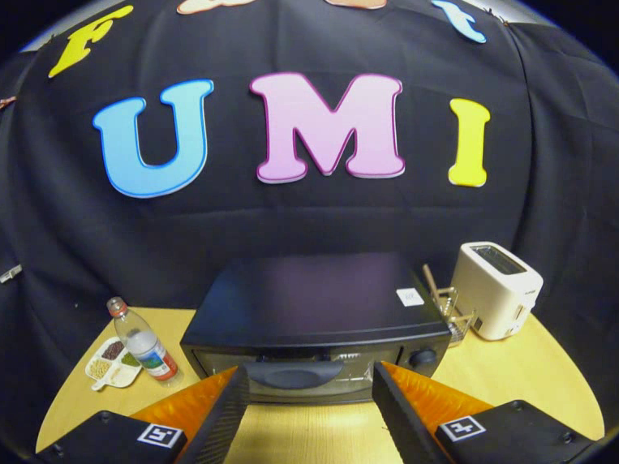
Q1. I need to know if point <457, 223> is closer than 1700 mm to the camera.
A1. Yes

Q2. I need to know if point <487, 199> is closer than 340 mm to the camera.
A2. No

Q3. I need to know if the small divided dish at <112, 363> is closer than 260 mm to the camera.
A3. No

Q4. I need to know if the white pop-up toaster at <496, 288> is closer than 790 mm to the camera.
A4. Yes

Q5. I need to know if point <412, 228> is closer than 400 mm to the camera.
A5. No

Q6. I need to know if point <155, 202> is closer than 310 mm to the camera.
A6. No

